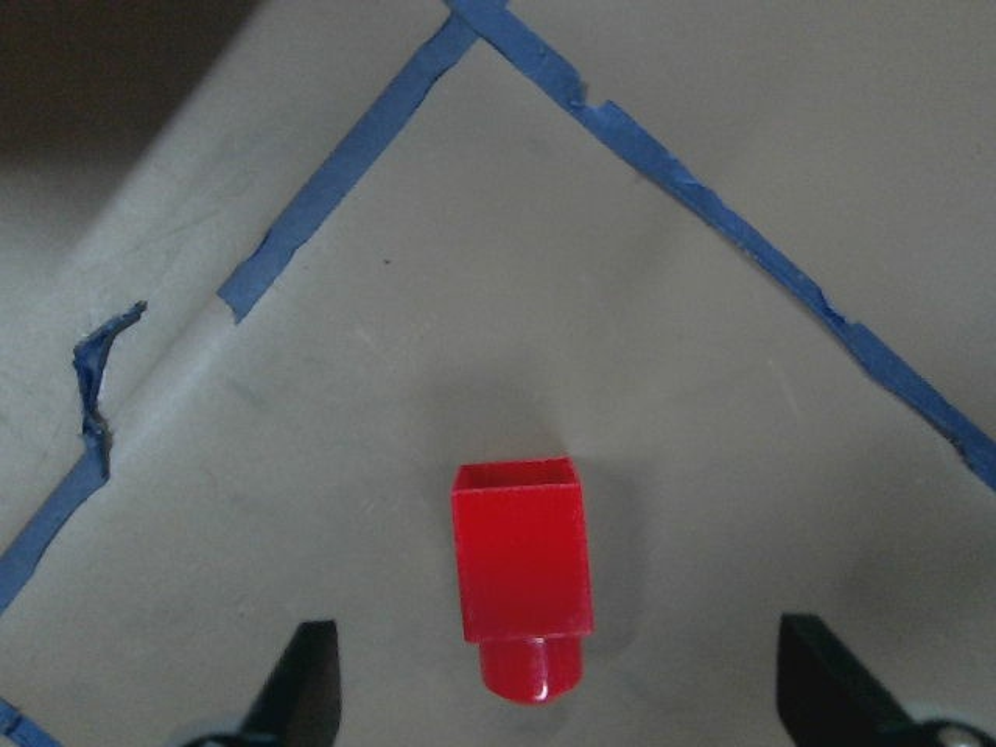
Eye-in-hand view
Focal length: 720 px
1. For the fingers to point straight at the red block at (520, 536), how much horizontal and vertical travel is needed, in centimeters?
left: 0.8, up: 2.0
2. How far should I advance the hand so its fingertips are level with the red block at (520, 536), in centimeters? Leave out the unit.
1.0
